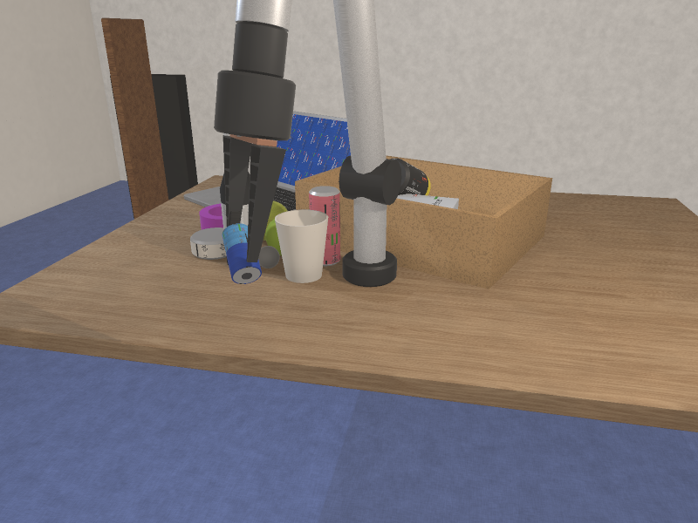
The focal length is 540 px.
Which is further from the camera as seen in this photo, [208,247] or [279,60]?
[208,247]

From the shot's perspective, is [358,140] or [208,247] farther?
[208,247]

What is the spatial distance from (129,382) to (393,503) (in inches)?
47.95

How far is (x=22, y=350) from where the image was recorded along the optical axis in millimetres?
2456

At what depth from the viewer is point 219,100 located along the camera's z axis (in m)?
0.538

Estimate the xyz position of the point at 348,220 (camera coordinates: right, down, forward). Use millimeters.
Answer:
(-1, -74, 988)

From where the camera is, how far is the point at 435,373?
2.147ft

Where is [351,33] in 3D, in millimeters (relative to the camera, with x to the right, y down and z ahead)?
(3, -299, 706)

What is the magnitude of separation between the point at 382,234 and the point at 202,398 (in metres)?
1.527

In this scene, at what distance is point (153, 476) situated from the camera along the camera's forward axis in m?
1.756

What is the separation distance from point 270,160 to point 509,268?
0.559m

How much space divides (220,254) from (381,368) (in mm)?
445

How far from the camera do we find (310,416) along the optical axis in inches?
79.87

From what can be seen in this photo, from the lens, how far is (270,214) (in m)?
1.030

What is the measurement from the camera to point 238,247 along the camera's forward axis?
0.586 m

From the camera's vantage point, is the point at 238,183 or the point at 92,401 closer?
the point at 238,183

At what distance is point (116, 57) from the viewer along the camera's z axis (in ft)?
7.607

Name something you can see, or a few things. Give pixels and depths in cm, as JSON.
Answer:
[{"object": "can", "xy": [208, 244], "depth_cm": 97.1}, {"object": "ball", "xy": [269, 257], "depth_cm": 92.5}, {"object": "battery", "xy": [239, 254], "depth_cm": 58.1}, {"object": "cup", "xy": [302, 243], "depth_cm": 85.5}]
